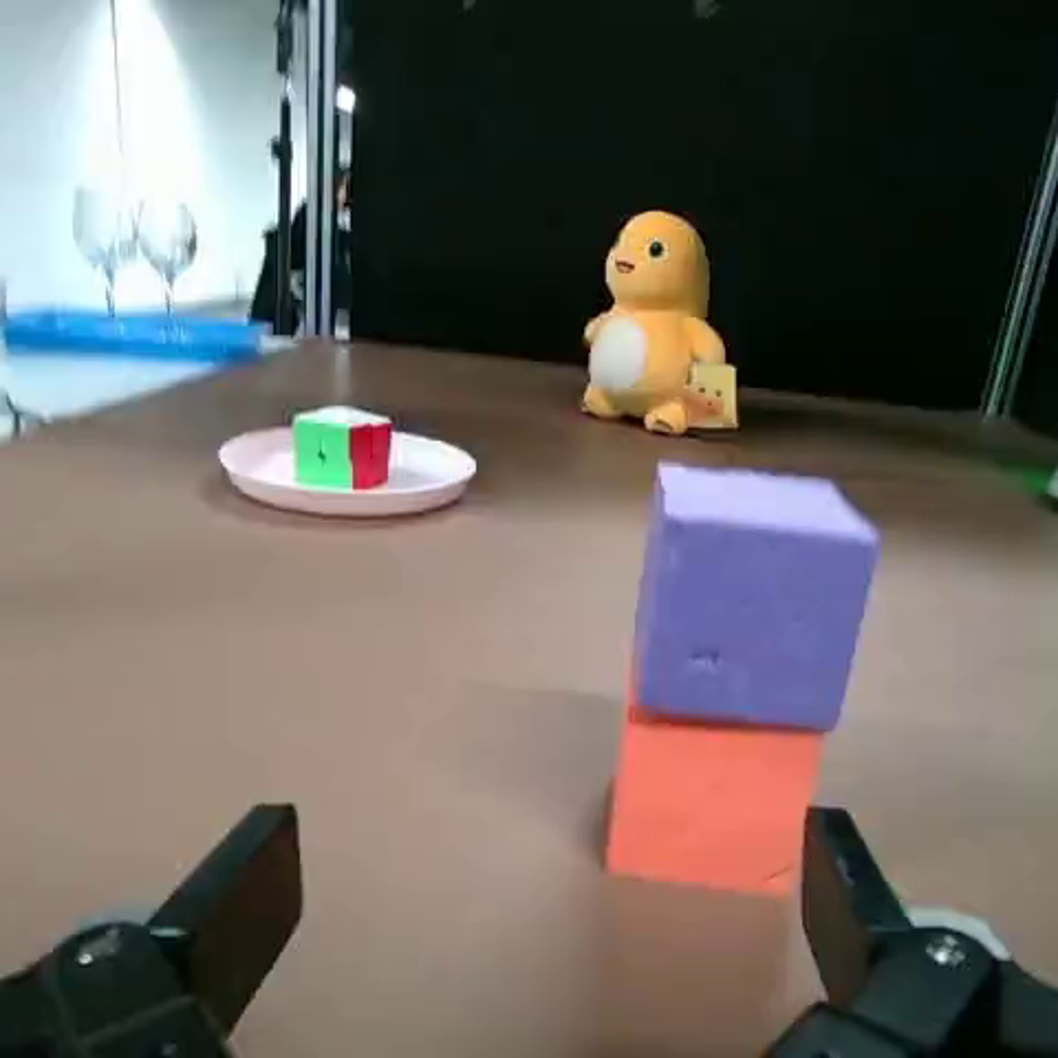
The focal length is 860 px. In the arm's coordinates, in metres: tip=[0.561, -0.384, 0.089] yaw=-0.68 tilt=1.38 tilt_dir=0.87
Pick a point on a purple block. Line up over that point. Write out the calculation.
Purple block: at (752, 596)
Where the gripper would land: below the picture
Gap right in the picture: about 0.047 m
Gap up in the picture: about 0.091 m
Picture right, in the arm's axes = (cos(yaw), sin(yaw)) = (cos(-0.68), sin(-0.68)) = (0.778, -0.629)
Picture up, in the arm's axes = (-sin(yaw), cos(yaw)) = (0.629, 0.778)
Move = gap right * picture right + gap up * picture up = 0.047 * (0.778, -0.629) + 0.091 * (0.629, 0.778) = (0.094, 0.041) m
Goal = tip + move = (0.561, -0.384) + (0.094, 0.041) = (0.655, -0.343) m
Length of the move = sqrt(0.094^2 + 0.041^2) = 0.103 m
Lined up to begin with (within 0.02 m)? 0.103 >= 0.02, so no
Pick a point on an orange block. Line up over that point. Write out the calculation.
Orange block: at (715, 801)
Where the gripper would land: below the picture
Gap right in the picture: about 0.047 m
Gap up in the picture: about 0.093 m
Picture right, in the arm's axes = (cos(yaw), sin(yaw)) = (cos(-0.68), sin(-0.68)) = (0.778, -0.629)
Picture up, in the arm's axes = (-sin(yaw), cos(yaw)) = (0.629, 0.778)
Move = gap right * picture right + gap up * picture up = 0.047 * (0.778, -0.629) + 0.093 * (0.629, 0.778) = (0.095, 0.043) m
Goal = tip + move = (0.561, -0.384) + (0.095, 0.043) = (0.656, -0.341) m
Length of the move = sqrt(0.095^2 + 0.043^2) = 0.104 m
Lined up to begin with (within 0.02 m)? 0.104 >= 0.02, so no
